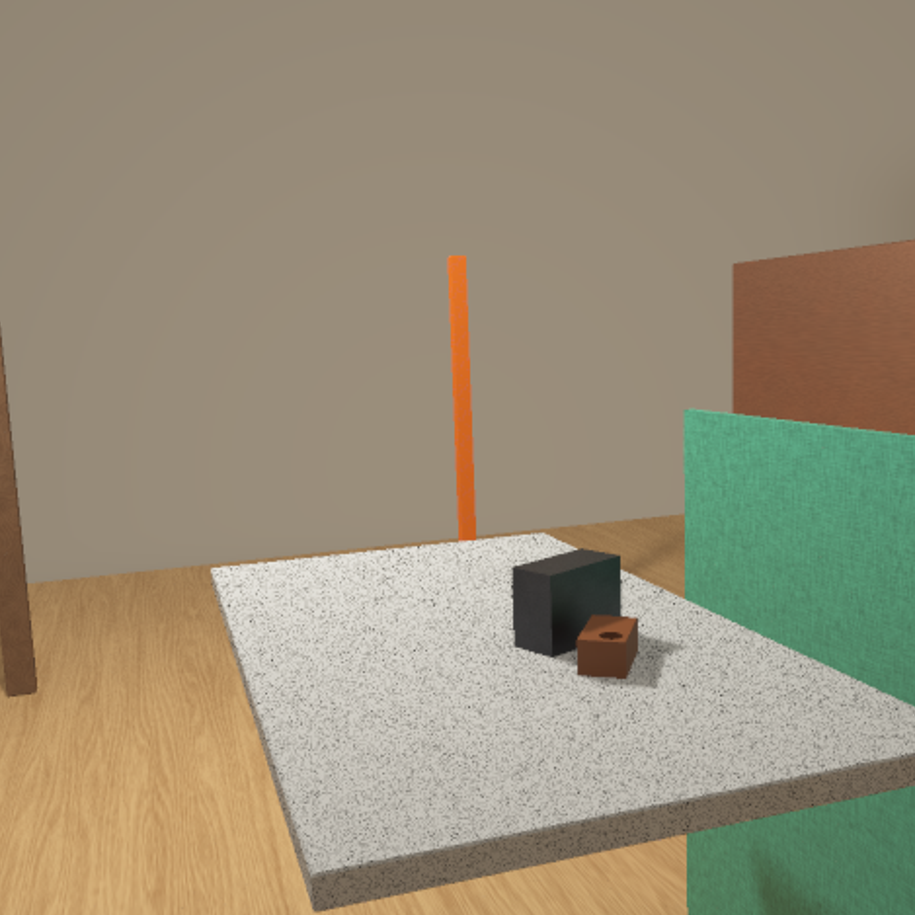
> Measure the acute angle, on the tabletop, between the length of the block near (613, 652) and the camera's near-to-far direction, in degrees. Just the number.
18
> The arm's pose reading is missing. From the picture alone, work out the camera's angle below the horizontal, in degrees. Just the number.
7
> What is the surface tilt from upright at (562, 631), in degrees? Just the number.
0
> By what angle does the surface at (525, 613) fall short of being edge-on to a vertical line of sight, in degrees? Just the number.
0
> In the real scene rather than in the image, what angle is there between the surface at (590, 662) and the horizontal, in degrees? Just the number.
90
